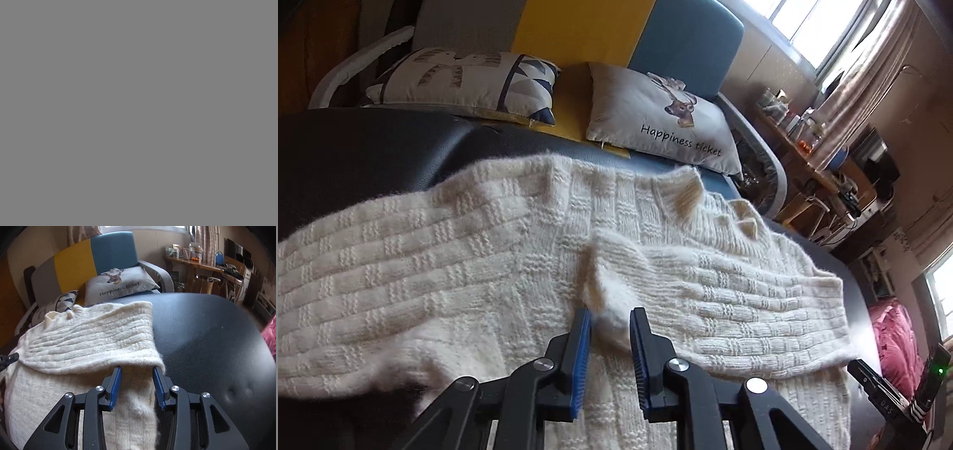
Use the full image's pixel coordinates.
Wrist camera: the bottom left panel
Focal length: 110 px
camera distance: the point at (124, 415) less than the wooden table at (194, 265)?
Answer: yes
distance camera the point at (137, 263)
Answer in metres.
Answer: Depth: 0.751 metres.
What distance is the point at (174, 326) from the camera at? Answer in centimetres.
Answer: 20.4 centimetres or so.
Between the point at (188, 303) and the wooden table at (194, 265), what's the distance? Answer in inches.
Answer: About 28.1 inches apart.
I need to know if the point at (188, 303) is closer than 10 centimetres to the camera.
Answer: no
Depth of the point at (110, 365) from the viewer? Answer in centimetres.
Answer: About 12.7 centimetres from the camera.
